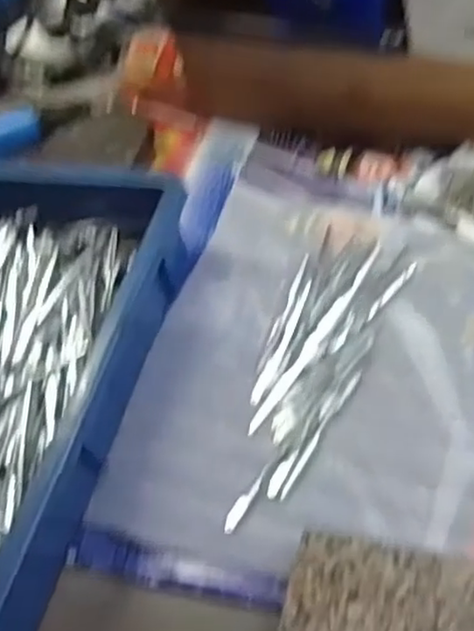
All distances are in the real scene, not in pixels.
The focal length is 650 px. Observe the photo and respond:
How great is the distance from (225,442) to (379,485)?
0.11 meters

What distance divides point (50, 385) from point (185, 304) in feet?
0.38

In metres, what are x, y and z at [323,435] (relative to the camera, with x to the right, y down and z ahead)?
(0.061, 0.082, 0.440)

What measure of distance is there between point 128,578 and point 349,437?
162 millimetres

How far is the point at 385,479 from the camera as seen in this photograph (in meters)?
0.41

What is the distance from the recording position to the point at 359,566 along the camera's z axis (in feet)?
1.17

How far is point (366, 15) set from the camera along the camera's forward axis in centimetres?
47.3

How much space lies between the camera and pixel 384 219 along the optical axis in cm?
54.3

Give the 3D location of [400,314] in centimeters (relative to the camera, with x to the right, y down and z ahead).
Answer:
(12.7, -0.1, 48.3)

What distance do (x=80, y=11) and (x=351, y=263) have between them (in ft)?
1.55

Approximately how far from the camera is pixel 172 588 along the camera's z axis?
40.8 centimetres

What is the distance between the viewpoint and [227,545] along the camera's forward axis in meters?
0.41

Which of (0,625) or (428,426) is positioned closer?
(0,625)

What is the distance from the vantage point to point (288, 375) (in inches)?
18.56

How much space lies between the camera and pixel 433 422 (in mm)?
427

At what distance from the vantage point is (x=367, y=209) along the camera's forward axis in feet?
1.83

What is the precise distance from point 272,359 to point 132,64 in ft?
1.17

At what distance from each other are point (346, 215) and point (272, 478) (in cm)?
24.4

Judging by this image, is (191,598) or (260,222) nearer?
(191,598)

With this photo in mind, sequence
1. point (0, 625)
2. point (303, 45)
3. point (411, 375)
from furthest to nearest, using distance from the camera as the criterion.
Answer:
point (303, 45) > point (411, 375) > point (0, 625)

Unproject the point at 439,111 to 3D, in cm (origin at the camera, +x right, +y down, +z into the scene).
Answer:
(18.6, -18.7, 56.7)

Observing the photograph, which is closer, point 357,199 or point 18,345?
point 18,345

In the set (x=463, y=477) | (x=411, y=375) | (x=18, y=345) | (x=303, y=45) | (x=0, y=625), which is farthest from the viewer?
(x=303, y=45)
